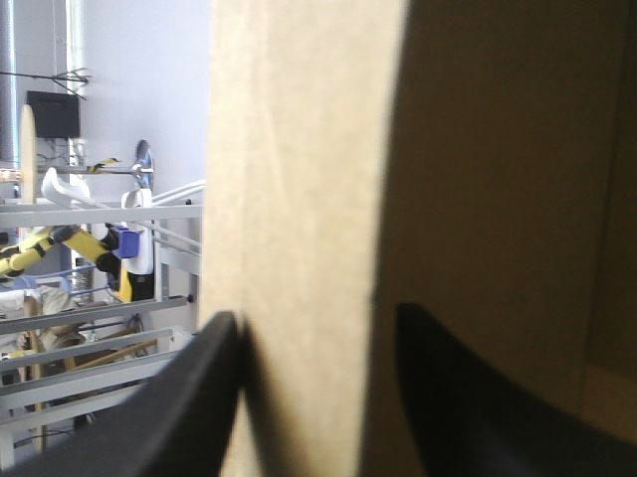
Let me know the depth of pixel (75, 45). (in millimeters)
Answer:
4579 mm.
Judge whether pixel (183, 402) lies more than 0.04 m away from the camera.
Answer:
Yes.
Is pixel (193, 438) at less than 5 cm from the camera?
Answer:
No.
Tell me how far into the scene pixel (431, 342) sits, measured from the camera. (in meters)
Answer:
0.095 m.
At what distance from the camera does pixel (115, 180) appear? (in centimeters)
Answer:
358.0 cm.
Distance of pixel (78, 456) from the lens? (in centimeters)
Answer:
6.3 cm.
